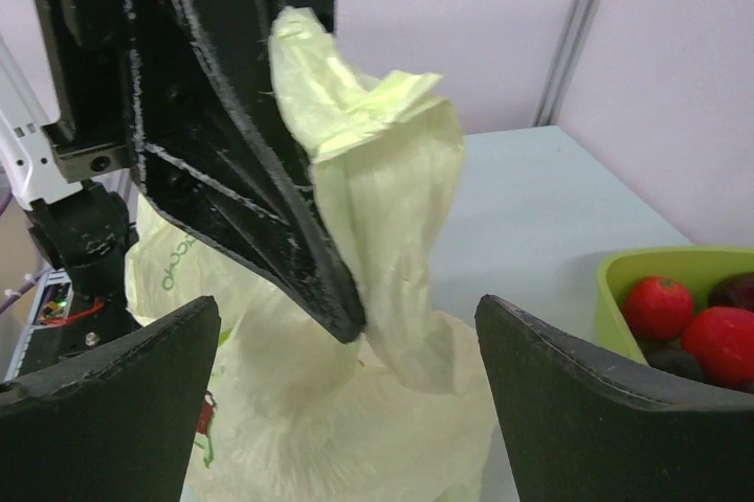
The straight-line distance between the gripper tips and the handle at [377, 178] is 5.6 cm.
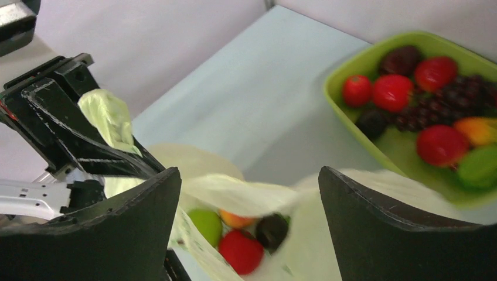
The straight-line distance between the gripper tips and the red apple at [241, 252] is 34.7 cm.
